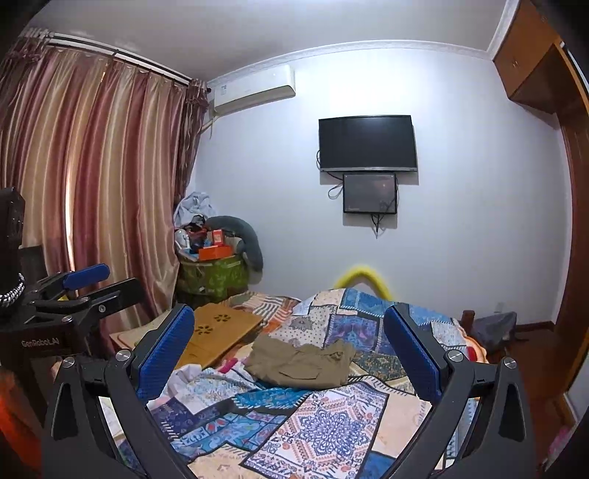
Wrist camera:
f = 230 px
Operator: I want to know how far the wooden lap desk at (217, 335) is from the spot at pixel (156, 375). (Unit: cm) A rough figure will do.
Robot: 82 centimetres
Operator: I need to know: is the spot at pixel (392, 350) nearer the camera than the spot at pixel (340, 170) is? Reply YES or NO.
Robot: YES
